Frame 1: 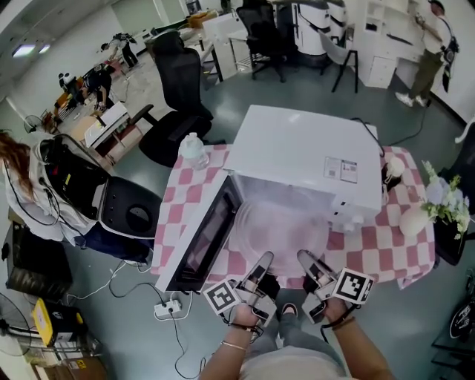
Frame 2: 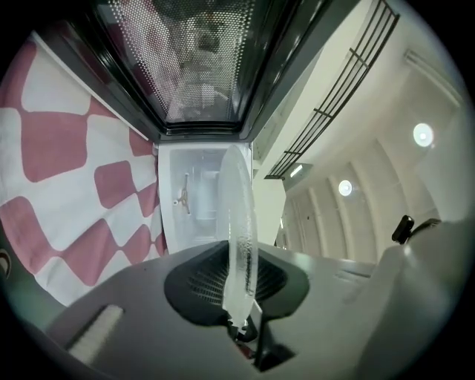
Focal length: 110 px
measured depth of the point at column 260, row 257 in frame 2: 0.3 feet
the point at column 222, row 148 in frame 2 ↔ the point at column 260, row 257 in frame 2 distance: 0.8 feet
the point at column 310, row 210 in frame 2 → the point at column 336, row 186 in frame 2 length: 5.1 feet
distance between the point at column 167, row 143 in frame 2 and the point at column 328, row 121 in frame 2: 10.6 feet
